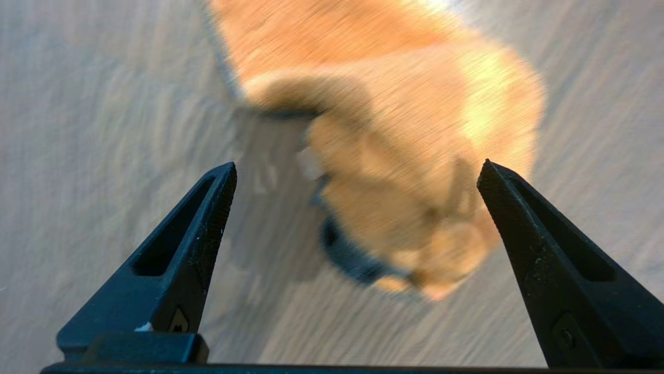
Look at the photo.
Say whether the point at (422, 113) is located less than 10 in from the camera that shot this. yes
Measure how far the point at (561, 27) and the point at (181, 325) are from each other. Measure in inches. 8.3
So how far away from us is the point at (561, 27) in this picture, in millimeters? 166
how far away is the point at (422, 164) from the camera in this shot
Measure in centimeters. 13.9
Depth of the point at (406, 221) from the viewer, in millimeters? 153
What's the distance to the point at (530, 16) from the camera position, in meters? 0.165
